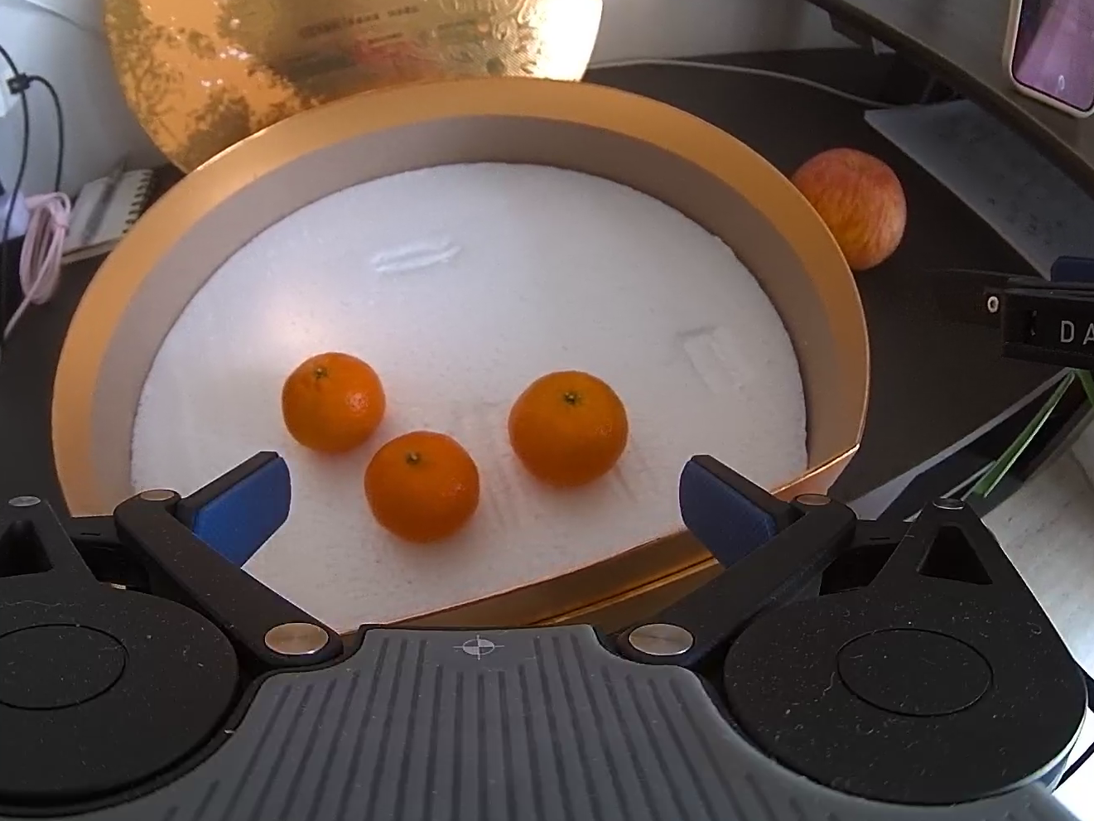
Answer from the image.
**Question:** Which of the two gets the larger horizontal pixel coordinate, the apple or the little orange at (571, 423)?
**Answer:** the apple

**Question:** In the horizontal range covered by the apple and the little orange at (571, 423), is the apple at the right or left end?
**Answer:** right

